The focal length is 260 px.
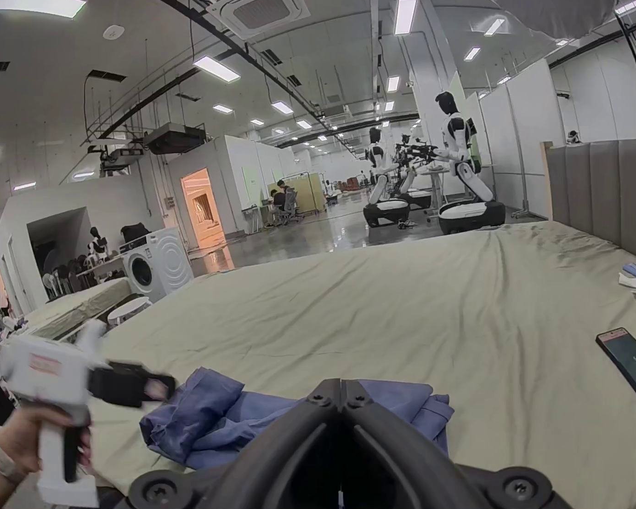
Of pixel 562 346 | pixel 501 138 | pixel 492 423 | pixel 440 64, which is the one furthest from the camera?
pixel 440 64

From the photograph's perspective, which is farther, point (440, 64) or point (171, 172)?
point (171, 172)

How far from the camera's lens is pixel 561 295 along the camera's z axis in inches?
15.53

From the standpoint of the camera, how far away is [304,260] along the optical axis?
3.977 feet

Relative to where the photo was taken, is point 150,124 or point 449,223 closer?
point 449,223

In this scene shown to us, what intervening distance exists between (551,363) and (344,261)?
0.832m

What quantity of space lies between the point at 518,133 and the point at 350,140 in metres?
6.366

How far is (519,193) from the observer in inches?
113.23

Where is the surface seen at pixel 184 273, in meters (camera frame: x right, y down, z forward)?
(-1.675, 0.219, 3.028)

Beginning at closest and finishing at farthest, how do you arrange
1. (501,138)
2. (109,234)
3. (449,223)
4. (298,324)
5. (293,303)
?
1. (298,324)
2. (293,303)
3. (449,223)
4. (501,138)
5. (109,234)

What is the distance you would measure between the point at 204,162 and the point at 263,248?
174.07 inches

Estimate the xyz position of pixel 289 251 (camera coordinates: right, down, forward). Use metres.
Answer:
(-0.447, -0.046, 4.117)

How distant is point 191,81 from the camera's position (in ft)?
21.251

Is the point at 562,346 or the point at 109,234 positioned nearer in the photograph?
the point at 562,346

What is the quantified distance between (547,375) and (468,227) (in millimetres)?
2456

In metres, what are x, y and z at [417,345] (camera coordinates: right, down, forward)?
(0.174, 0.159, 0.421)

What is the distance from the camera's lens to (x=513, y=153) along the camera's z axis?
9.131 feet

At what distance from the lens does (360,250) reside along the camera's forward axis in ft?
3.799

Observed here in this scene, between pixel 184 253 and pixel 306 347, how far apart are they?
3087mm

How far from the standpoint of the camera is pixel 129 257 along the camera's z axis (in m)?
2.582

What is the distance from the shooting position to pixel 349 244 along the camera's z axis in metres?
3.574

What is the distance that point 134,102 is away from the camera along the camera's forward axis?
578.6 cm

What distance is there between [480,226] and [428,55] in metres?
5.296
